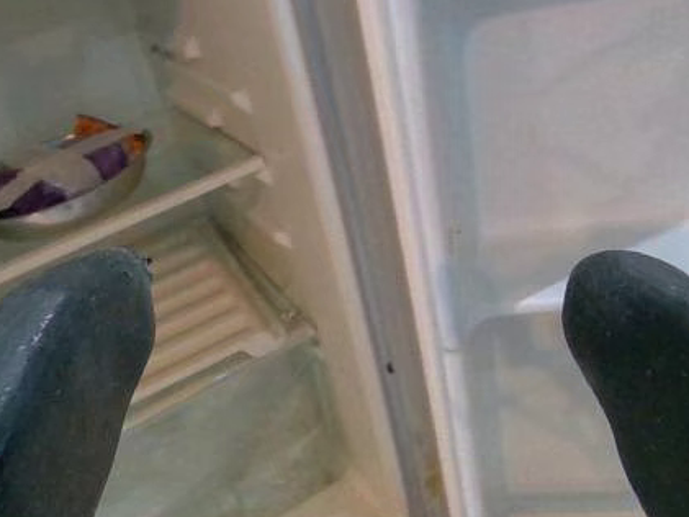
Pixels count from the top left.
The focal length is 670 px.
Is point (426,373) nearer than 69 centimeters to the camera or not? (yes/no)
Answer:
yes
At what distance from the camera does point (229,121) appear? Roughly is fine. Reply in plain English.
Answer:
Seen from the camera, point (229,121) lies at a depth of 57 centimeters.
What's the distance to point (509,401) from the camera position? Roughly is fine. Reply in plain English.
Answer:
The camera sees point (509,401) at a depth of 45 centimeters.
From the camera, how far is point (671,375)? Roughly is fine. Reply in plain English.
Answer:
Point (671,375) appears at a camera distance of 8 centimeters.
Estimate the camera's range to point (658,167). Roughly is fine. Reply in plain English.
Answer:
In this image, the depth of point (658,167) is roughly 39 centimeters.
Please report the distance between the lens and point (387,305). Roughly is fine. Reply in plain English.
Answer:
From the viewpoint of this photo, point (387,305) is 55 centimeters away.
depth of point (380,2)
Roughly is fine. Reply in plain English.
Answer:
Point (380,2) sits 28 centimeters from the camera.
how far between point (387,305) and point (426,373)
Roughly is fine. Reply in plain English.
Answer:
The straight-line distance between point (387,305) and point (426,373) is 13 centimeters.
